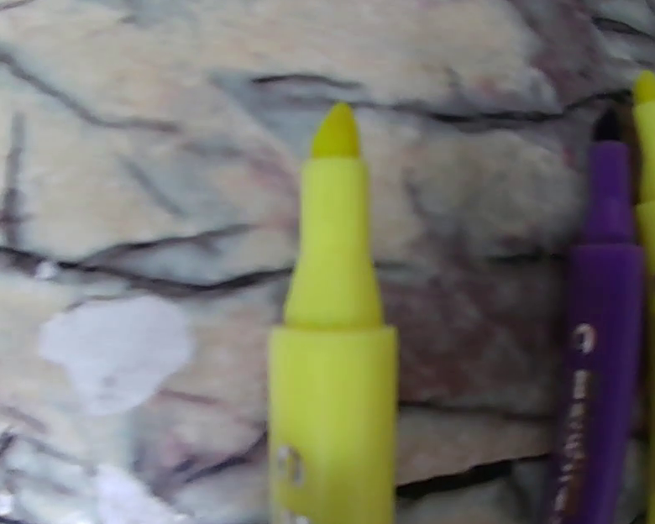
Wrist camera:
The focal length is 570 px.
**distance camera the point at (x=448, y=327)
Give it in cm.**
about 10.5 centimeters

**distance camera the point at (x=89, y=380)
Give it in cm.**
about 11.1 centimeters

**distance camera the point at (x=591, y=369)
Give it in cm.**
about 8.9 centimeters

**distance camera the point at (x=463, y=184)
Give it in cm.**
about 10.6 centimeters

